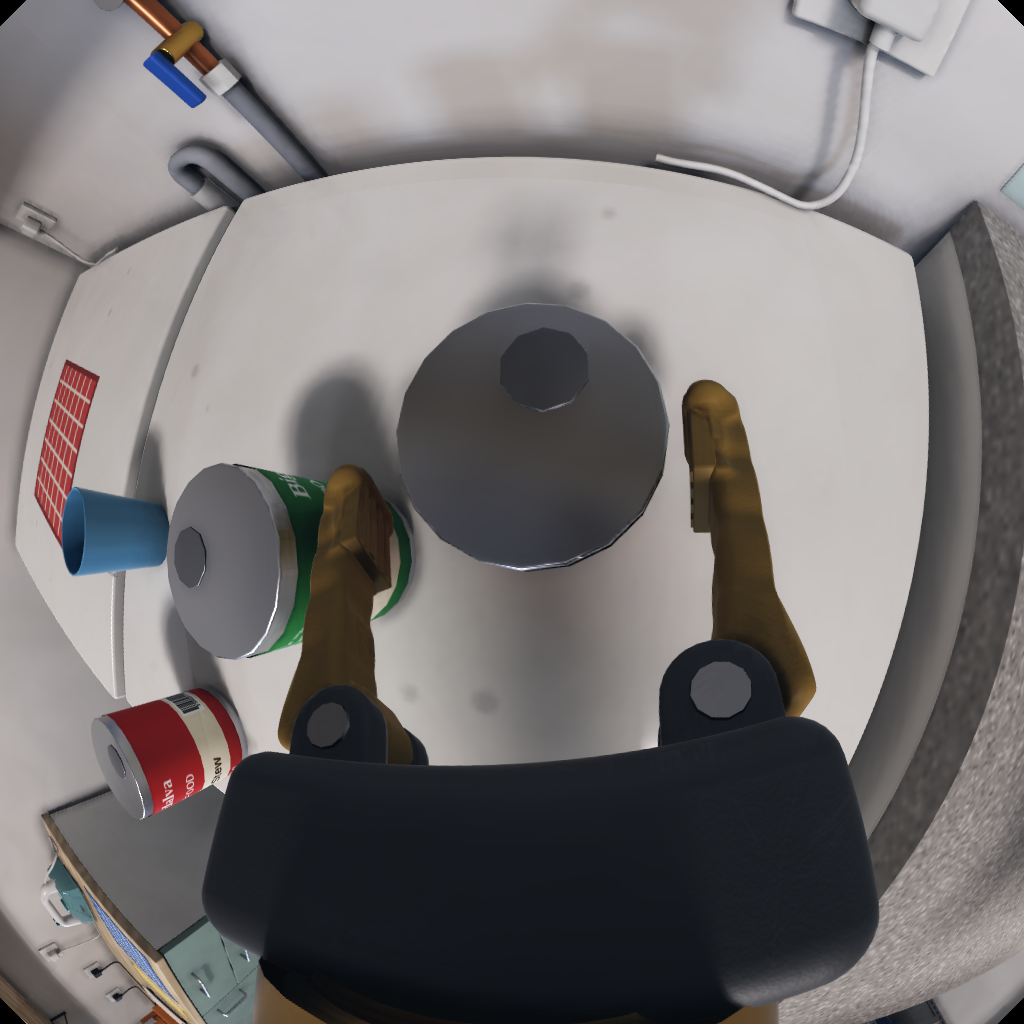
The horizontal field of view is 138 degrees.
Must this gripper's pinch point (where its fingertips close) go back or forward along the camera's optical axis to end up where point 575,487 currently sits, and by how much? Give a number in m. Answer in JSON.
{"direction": "back", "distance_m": 0.032}

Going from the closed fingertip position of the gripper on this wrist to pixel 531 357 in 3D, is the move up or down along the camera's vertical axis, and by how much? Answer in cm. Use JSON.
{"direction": "up", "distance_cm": 2.2}

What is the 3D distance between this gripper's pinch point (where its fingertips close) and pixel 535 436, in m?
0.030

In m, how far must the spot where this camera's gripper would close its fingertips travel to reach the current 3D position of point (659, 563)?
0.100

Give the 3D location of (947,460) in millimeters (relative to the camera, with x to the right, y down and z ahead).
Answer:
(279, -33, 169)

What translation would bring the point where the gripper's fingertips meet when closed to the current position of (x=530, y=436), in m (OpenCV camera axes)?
(0.001, -0.001, -0.029)

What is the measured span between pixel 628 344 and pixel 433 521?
6.9cm

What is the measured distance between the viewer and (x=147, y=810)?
0.146 meters

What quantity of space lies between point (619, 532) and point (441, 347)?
70mm

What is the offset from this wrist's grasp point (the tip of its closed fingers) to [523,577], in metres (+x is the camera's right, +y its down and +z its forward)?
(0.002, 0.051, 0.075)

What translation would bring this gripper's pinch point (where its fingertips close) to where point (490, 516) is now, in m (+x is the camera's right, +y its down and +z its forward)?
(-0.009, 0.019, -0.028)

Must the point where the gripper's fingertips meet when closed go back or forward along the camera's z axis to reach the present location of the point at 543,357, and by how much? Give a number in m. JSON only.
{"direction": "back", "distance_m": 0.030}

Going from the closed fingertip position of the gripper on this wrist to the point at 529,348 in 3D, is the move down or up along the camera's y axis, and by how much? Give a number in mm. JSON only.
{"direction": "up", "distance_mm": 25}

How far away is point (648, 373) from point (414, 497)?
0.069 metres

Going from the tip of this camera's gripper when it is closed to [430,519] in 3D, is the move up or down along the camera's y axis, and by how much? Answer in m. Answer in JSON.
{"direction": "down", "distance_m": 0.020}

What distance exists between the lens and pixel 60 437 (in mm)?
366

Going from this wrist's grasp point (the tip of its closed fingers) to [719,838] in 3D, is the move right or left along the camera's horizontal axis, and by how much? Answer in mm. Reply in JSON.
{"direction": "right", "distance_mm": 16}

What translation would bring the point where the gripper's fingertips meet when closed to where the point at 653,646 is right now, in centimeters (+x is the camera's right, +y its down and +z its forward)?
(6.5, 8.4, 5.9)

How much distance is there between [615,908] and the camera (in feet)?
0.086

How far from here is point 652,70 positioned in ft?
0.479
